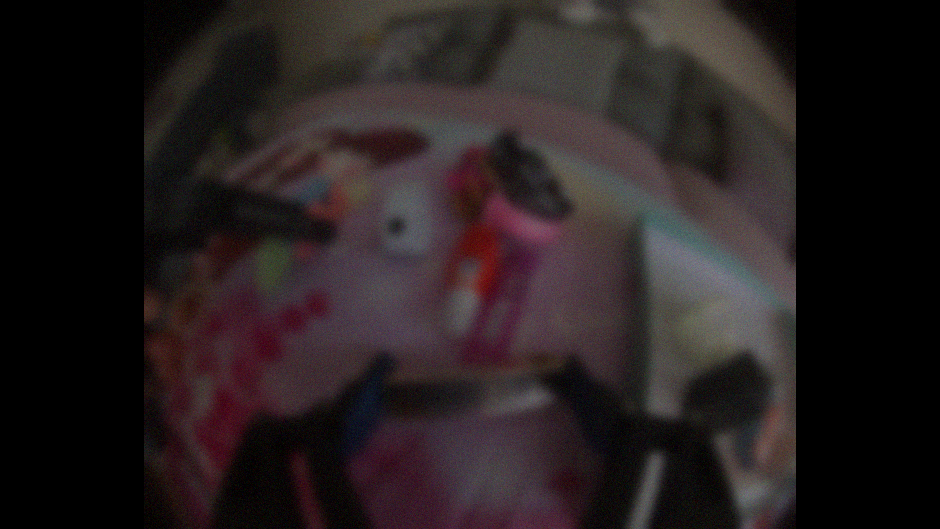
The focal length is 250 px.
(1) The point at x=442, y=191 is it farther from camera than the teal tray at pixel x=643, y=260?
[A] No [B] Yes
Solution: B
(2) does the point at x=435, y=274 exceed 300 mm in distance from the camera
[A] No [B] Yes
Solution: A
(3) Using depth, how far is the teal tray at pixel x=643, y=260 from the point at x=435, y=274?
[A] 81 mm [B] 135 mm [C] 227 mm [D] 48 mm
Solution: B
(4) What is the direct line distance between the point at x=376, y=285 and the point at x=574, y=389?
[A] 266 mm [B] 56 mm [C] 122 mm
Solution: C
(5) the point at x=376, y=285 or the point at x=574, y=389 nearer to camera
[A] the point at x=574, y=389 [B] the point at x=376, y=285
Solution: A
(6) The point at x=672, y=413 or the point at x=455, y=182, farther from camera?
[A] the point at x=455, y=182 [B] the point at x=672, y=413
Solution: A
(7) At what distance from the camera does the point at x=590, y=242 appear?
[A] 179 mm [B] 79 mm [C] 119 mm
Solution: A
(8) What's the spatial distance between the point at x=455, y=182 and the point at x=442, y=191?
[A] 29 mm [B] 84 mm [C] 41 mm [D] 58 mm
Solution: C
